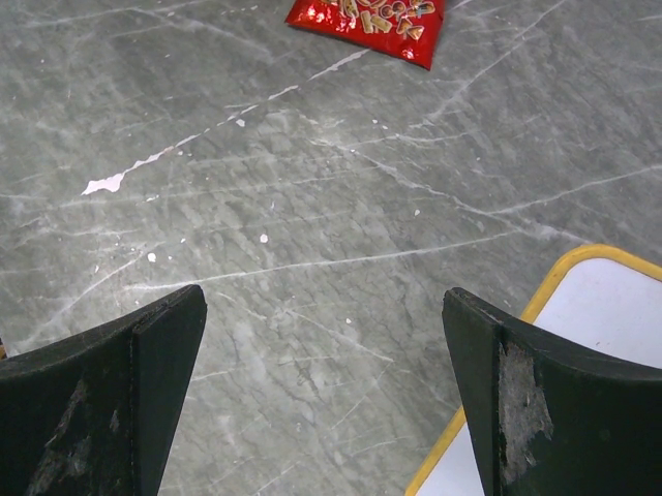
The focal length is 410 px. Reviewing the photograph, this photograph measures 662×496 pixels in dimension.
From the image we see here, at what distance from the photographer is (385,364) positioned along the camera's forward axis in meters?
0.317

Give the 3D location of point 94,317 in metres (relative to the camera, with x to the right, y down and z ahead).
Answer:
(-0.198, 0.059, 0.328)

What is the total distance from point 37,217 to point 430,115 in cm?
35.8

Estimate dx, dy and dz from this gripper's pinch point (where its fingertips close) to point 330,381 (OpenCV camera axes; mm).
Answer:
(-3, 89, 164)

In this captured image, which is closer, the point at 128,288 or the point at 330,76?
the point at 128,288

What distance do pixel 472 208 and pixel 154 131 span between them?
0.292 m

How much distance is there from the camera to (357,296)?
330mm

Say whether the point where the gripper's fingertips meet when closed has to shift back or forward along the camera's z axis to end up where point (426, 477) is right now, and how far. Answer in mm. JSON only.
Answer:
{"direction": "forward", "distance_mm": 102}

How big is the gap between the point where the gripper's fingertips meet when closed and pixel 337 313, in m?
0.181

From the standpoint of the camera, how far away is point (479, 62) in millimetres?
383

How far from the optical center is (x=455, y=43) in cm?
38.8

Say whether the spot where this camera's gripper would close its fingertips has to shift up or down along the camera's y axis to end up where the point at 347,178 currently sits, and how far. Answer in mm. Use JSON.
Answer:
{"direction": "up", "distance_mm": 75}

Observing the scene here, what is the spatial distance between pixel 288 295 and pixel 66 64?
0.313 metres

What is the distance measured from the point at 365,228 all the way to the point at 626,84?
0.283 meters

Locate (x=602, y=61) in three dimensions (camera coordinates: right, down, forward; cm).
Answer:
(25.0, -17.4, 38.2)

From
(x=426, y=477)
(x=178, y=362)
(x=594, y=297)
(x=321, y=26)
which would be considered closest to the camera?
(x=178, y=362)

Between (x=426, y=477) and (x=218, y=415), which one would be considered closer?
(x=426, y=477)

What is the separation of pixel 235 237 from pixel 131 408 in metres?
0.256

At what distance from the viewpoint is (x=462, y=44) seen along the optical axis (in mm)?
388

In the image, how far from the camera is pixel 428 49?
37.4 centimetres

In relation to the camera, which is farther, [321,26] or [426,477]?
[321,26]

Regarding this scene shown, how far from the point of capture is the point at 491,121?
1.204ft

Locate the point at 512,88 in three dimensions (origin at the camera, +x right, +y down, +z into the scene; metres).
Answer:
(0.162, -0.146, 0.375)

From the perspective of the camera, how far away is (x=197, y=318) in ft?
0.456

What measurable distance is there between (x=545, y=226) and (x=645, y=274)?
156 millimetres

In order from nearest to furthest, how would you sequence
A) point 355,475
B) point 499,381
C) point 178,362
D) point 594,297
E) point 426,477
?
point 499,381, point 178,362, point 594,297, point 426,477, point 355,475

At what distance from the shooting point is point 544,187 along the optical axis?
0.351m
